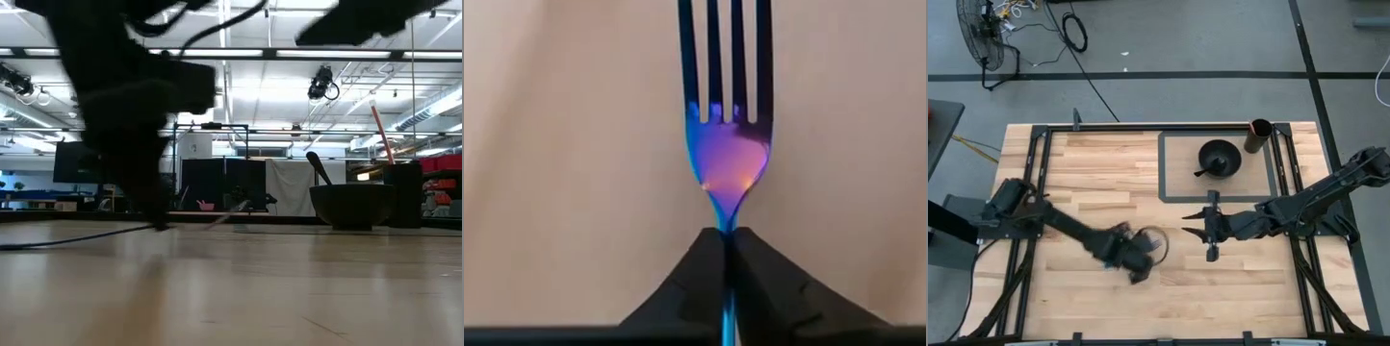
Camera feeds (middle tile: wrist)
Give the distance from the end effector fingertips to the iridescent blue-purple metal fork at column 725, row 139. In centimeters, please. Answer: Roughly 3.0 cm
